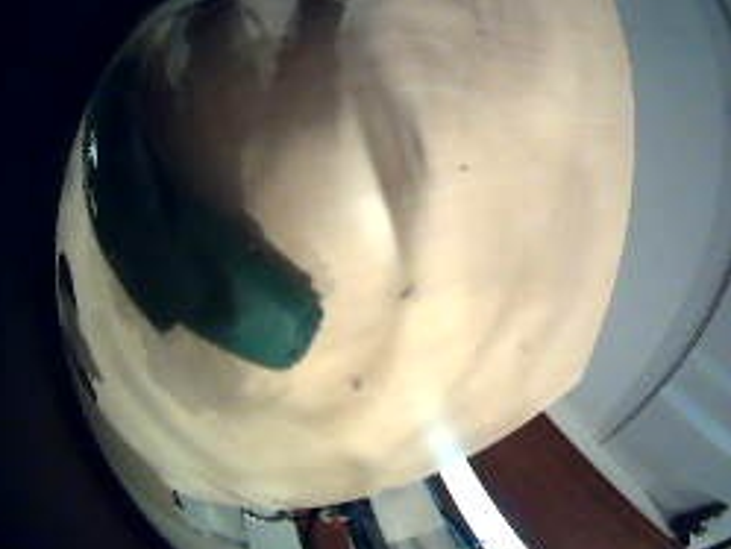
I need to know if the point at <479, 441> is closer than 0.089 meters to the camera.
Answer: no
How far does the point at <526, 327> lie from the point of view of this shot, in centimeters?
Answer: 12 centimeters
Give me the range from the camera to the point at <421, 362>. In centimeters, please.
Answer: 12 centimeters
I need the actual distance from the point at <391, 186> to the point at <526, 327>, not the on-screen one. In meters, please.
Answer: 0.13 meters
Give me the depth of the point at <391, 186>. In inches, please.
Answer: 3 inches
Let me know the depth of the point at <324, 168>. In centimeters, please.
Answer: 7 centimeters
